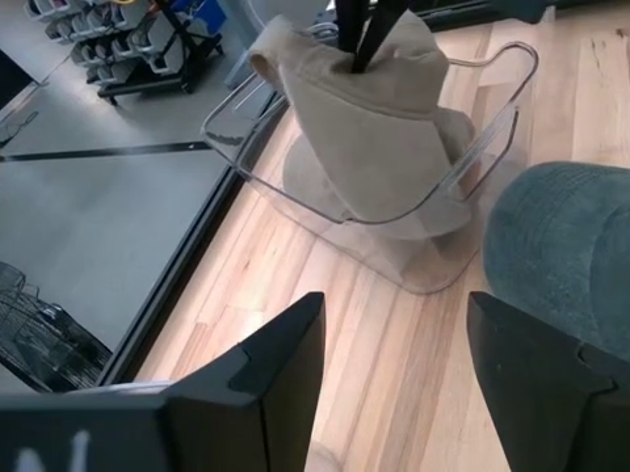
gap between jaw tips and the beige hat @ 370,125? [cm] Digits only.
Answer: 17
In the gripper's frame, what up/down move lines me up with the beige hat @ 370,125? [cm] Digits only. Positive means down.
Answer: -3
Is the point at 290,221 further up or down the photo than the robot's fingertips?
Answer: up
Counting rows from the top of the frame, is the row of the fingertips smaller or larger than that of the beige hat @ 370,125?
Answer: larger
